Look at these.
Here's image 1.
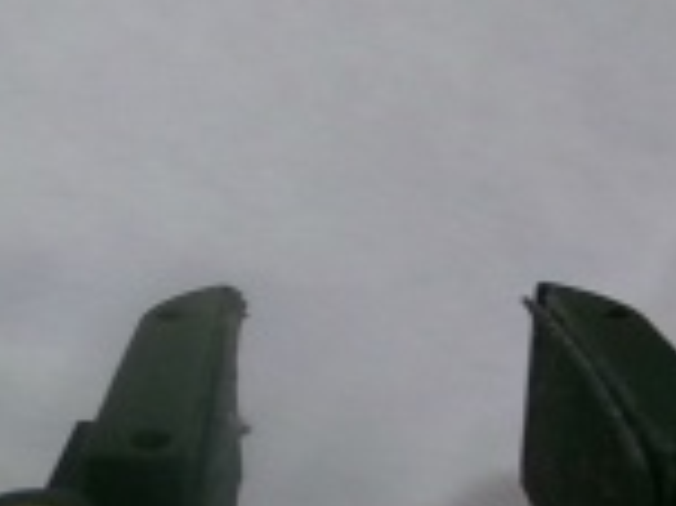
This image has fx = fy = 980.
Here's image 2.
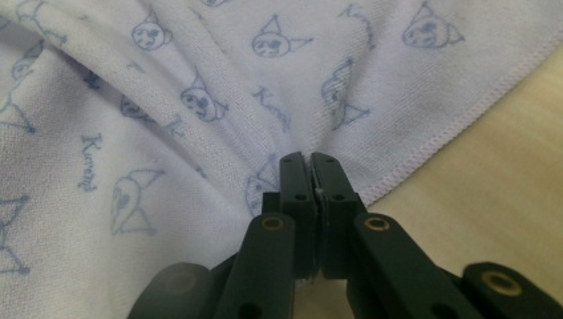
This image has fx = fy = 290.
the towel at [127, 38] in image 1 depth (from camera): 20.9 centimeters
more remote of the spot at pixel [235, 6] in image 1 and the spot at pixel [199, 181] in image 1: the spot at pixel [235, 6] in image 1
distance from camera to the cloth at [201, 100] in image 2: 14.2 centimeters
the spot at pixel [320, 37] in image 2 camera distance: 14.8 centimeters
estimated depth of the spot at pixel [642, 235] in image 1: 23.8 centimeters
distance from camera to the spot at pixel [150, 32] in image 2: 16.8 centimeters
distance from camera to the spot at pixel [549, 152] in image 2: 11.3 centimeters
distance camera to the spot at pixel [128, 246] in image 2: 11.0 centimeters
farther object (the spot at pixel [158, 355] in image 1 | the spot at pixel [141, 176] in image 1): the spot at pixel [141, 176] in image 1
